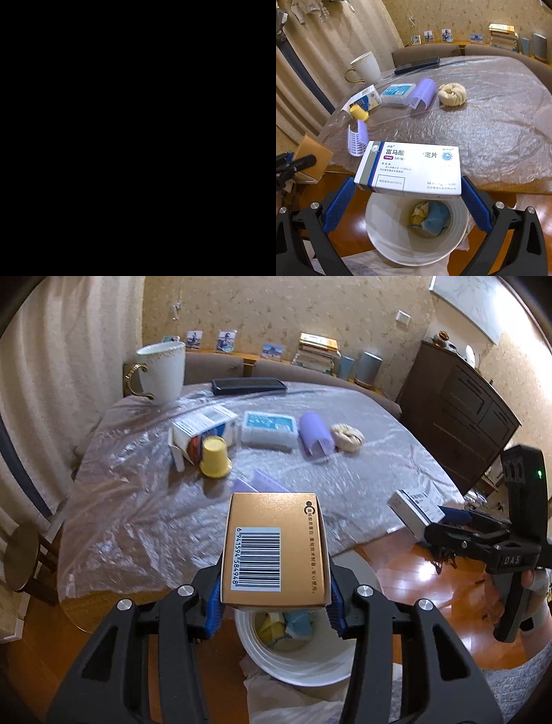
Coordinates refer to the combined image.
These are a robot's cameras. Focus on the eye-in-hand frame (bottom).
**Which is the closer of the two, the white box at pixel (x=416, y=510) or the yellow cup at pixel (x=214, y=457)?**
white box

**How far does the yellow cup at pixel (x=214, y=457) extend at its longest in cm? Roughly is fine. Leave out the unit.**
5

**Of the open carton at pixel (x=204, y=429) and the dark phone at pixel (x=248, y=385), which one is farther from the camera?**
dark phone

**which one is more distant the barcode at pixel (x=274, y=548) or the mug at pixel (x=162, y=372)**
mug

